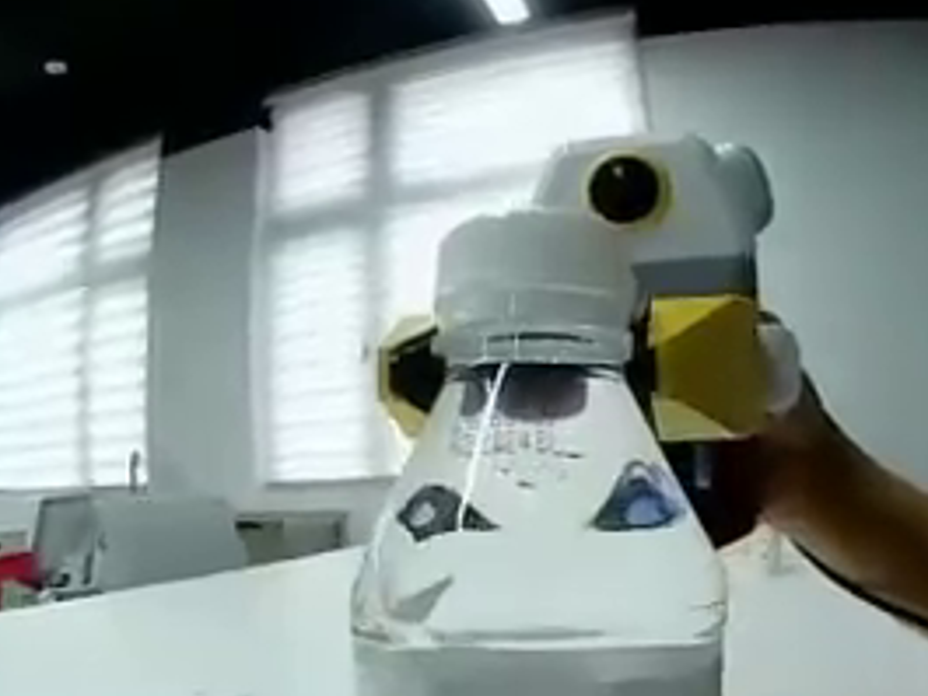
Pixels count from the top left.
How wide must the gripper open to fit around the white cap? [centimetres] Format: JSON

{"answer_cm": 1.6}

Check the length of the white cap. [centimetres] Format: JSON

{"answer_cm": 2.7}

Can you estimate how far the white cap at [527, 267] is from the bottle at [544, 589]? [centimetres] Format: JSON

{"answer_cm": 4.2}

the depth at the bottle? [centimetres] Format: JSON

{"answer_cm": 8.6}

